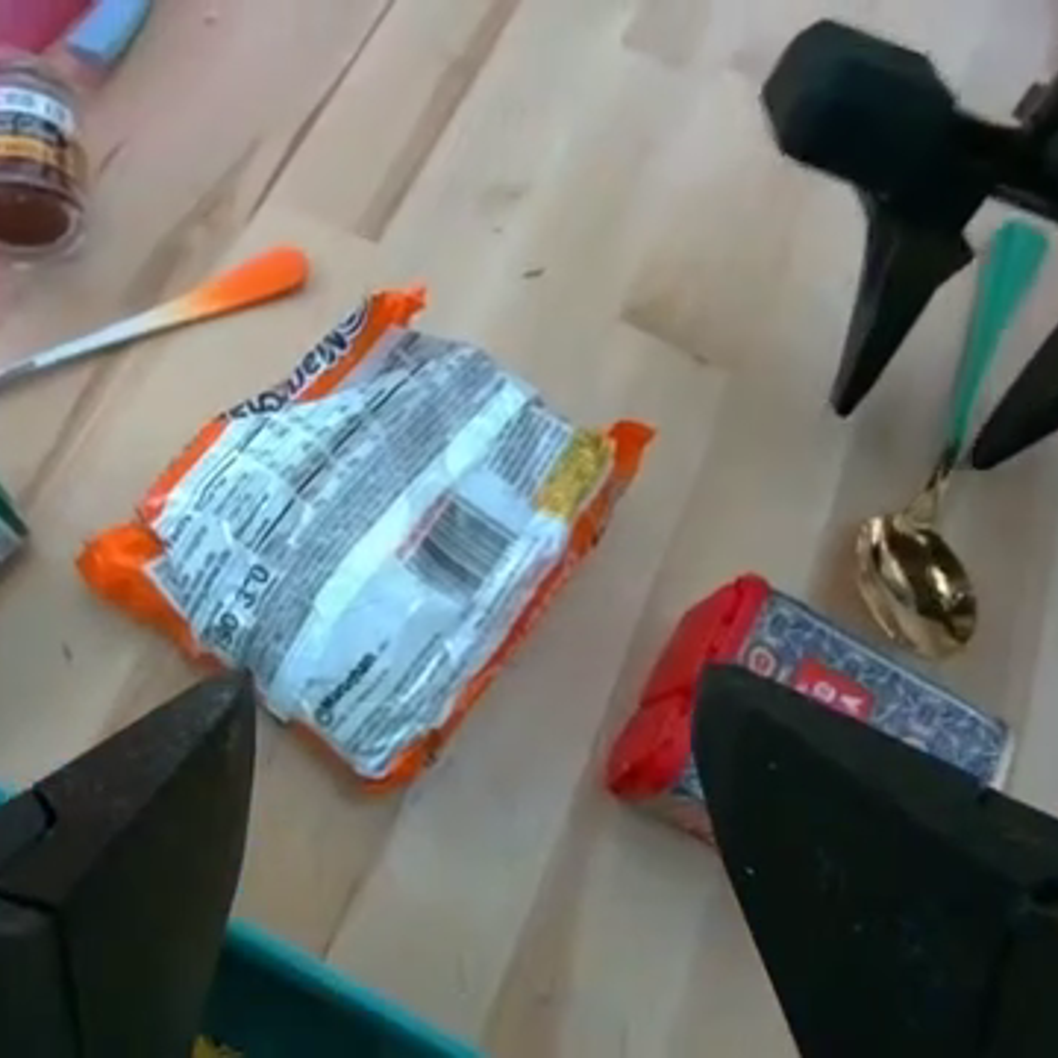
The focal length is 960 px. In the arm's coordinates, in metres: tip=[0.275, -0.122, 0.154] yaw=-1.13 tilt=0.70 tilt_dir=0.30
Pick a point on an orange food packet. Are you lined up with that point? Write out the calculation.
Orange food packet: at (386, 530)
Going straight down, the gripper lands at: (363, 805)
Error right in the picture ~ 0.002 m
Error up in the picture ~ 0.068 m
Picture right, in the arm's axes = (cos(yaw), sin(yaw)) = (cos(-1.13), sin(-1.13)) = (0.427, -0.904)
Picture up, in the arm's axes = (-sin(yaw), cos(yaw)) = (0.904, 0.427)
Move = error right * picture right + error up * picture up = 0.002 * (0.427, -0.904) + 0.068 * (0.904, 0.427) = (0.062, 0.027) m
Target = tip + move = (0.275, -0.122) + (0.062, 0.027) = (0.337, -0.095) m
Length of the move = sqrt(0.062**2 + 0.027**2) = 0.068 m
Lined up (within 0.02 m)? 0.068 >= 0.02, so no
